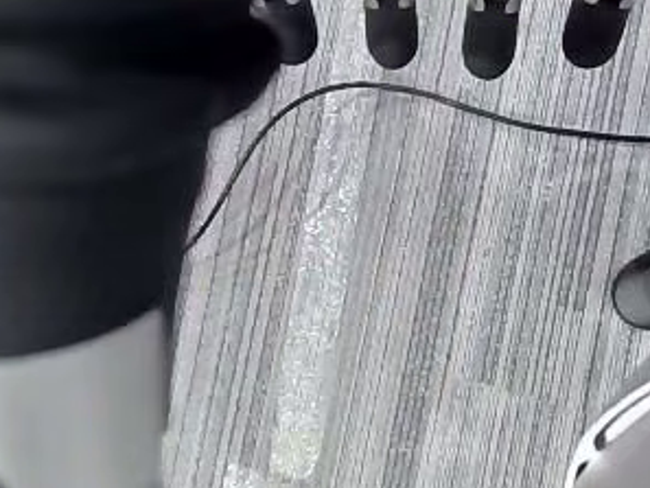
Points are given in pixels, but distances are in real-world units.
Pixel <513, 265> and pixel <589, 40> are 44.8 cm apart.
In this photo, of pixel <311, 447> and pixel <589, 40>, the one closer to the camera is pixel <589, 40>.
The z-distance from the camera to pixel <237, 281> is 69.8 cm.
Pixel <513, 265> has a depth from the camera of 58.6 cm.
